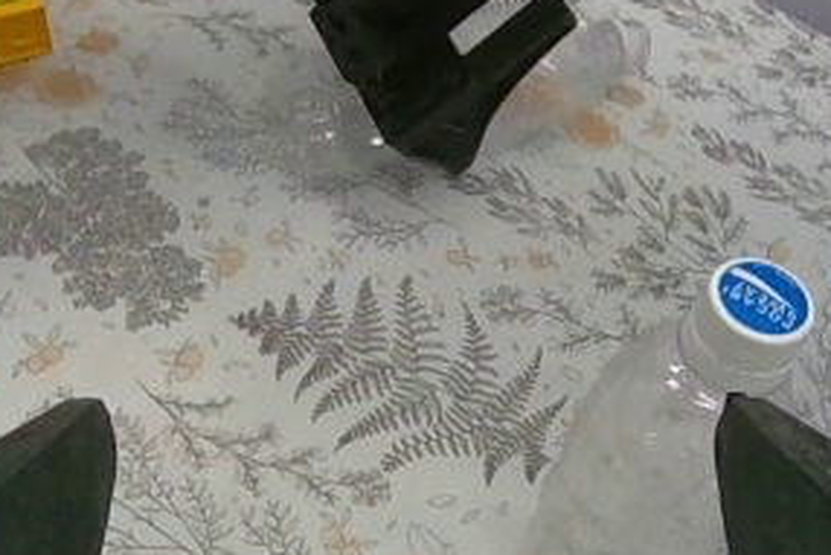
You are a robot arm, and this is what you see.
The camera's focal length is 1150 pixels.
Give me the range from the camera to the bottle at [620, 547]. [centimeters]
35.9
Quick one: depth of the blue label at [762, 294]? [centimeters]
30.0
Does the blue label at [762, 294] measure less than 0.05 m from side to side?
yes
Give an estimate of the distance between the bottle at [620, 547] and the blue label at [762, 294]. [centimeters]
10.3
